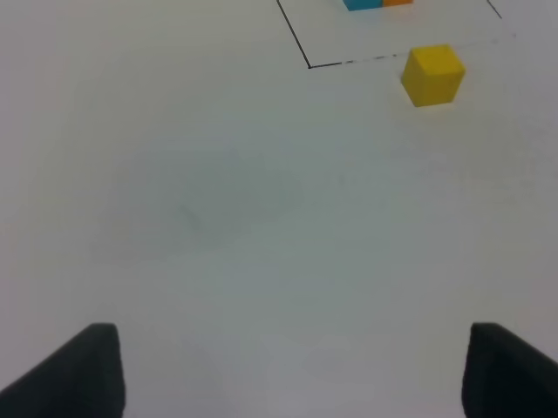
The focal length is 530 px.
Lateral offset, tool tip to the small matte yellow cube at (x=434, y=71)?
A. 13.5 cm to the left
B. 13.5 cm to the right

B.

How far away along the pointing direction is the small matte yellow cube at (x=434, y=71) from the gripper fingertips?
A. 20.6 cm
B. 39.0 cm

B.

